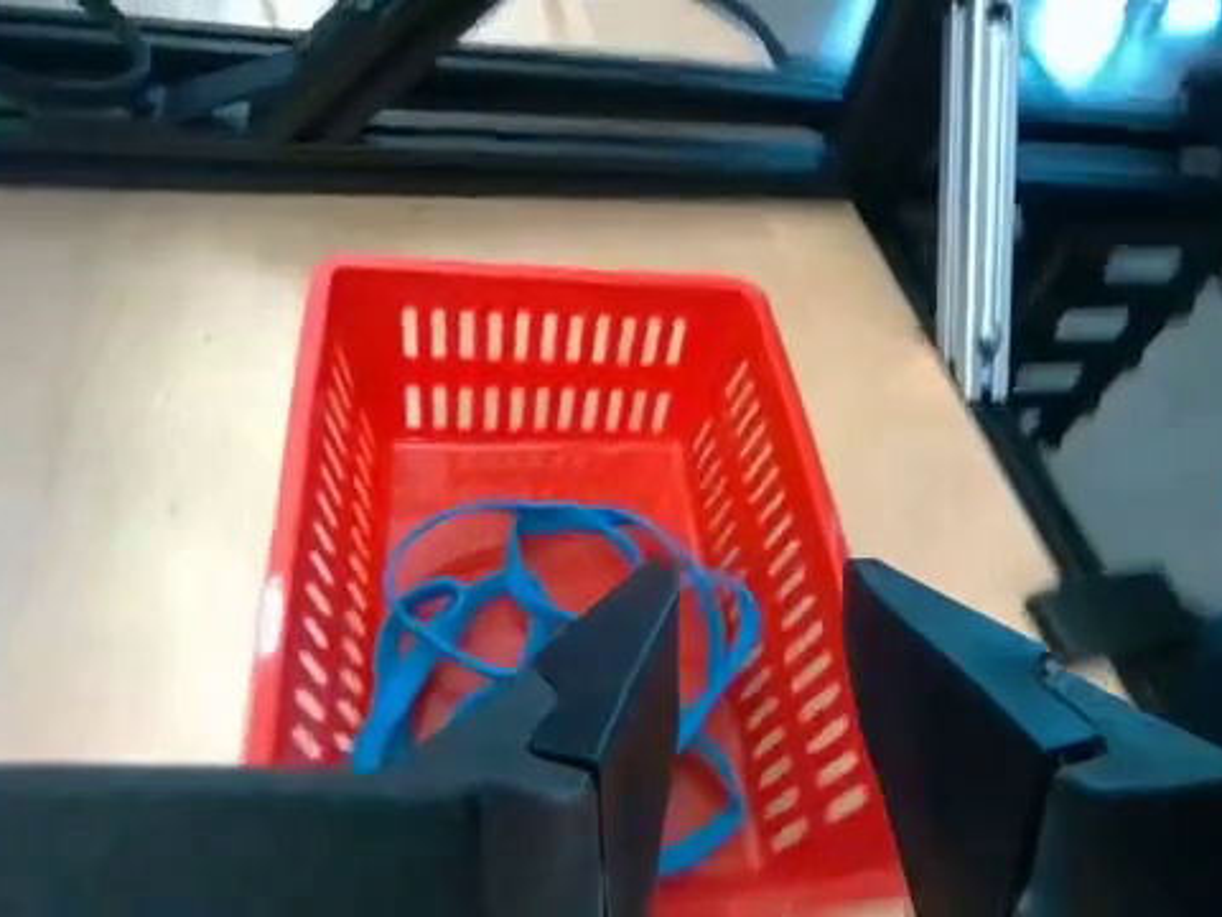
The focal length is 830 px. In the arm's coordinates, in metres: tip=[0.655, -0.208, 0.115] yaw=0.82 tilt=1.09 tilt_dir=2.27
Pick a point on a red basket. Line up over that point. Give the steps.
Red basket: pixel (367, 334)
Spot straight below the gripper: (627, 852)
Error right in the picture ≈ -0.080 m
Error up in the picture ≈ 0.103 m
Picture right, in the arm's axes = (cos(yaw), sin(yaw)) = (cos(0.82), sin(0.82)) = (0.682, 0.731)
Picture up, in the arm's axes = (-sin(yaw), cos(yaw)) = (-0.731, 0.682)
Move = error right × picture right + error up × picture up = -0.080 × (0.682, 0.731) + 0.103 × (-0.731, 0.682) = (-0.130, 0.012) m
Goal = tip + move = (0.655, -0.208) + (-0.130, 0.012) = (0.525, -0.196) m
Length of the move = √((-0.130)² + 0.012²) = 0.131 m
Lined up already (within 0.02 m)? 0.131 ≥ 0.02, so no
